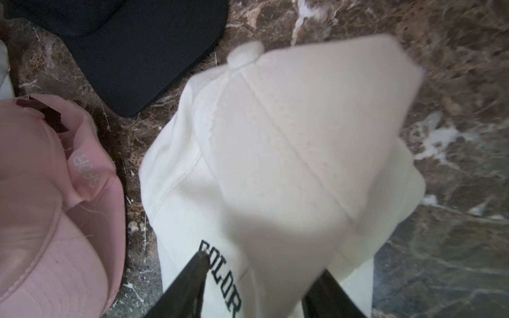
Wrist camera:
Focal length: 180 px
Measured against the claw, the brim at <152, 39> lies left.
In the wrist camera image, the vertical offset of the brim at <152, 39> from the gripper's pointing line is 10.5 cm up.
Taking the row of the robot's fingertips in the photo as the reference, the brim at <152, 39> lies above it.
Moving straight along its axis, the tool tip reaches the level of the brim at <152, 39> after 11.1 cm.
